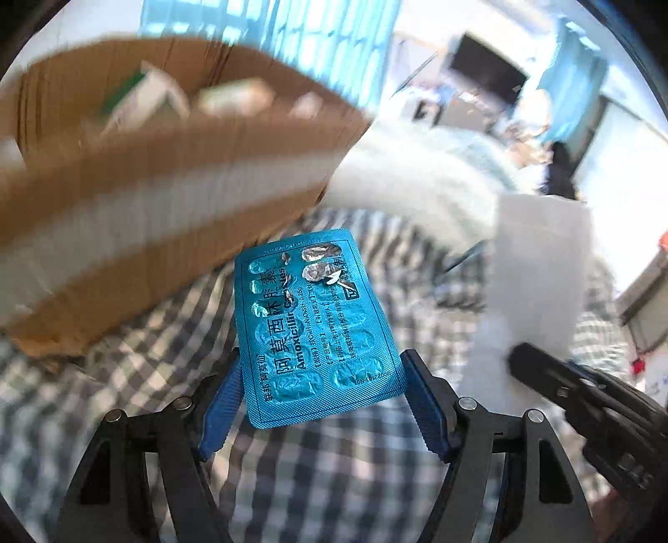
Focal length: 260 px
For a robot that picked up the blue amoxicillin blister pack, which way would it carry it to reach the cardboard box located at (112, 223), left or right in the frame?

left

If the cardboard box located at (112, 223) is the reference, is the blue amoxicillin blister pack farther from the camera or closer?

farther

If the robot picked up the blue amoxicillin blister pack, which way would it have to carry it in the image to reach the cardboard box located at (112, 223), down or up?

up

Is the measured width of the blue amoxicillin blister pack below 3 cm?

no

